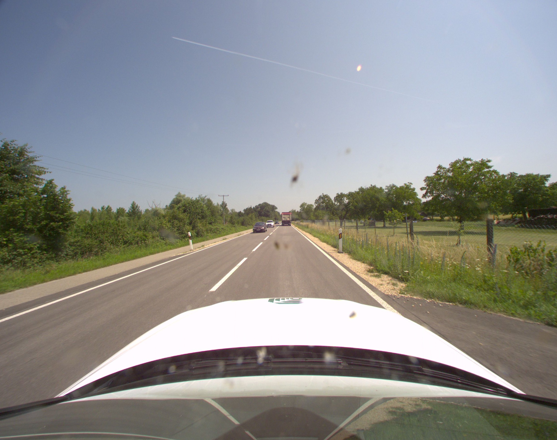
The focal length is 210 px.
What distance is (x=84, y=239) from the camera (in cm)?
1072

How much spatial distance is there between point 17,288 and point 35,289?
2.21 feet

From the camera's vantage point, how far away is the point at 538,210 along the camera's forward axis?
86.9 feet

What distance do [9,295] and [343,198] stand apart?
4108 cm

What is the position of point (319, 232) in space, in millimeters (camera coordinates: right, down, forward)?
(3968, 1497, 22088)

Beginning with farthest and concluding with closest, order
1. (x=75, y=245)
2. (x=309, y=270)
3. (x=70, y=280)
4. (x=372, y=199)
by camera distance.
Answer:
(x=372, y=199) → (x=75, y=245) → (x=70, y=280) → (x=309, y=270)

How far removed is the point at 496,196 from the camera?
22240 mm

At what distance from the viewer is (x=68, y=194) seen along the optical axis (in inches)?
366

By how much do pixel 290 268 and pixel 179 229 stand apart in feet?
50.6

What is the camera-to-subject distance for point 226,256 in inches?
364

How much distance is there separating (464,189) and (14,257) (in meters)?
38.6

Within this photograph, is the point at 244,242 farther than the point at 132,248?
Yes

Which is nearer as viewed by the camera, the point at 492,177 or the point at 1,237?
the point at 1,237

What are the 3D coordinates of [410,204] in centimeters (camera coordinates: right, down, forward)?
(2402, -261, 3896)

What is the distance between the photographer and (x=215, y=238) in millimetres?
24592

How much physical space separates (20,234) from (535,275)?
608 inches

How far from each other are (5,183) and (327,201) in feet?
127

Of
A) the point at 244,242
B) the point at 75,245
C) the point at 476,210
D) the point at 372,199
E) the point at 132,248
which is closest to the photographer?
the point at 75,245

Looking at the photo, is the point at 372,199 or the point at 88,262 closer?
the point at 88,262

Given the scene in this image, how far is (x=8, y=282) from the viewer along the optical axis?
654cm

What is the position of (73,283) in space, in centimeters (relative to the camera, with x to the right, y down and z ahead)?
(-694, 211, 692)

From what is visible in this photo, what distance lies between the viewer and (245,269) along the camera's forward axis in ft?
21.6

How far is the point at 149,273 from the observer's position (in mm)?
6754
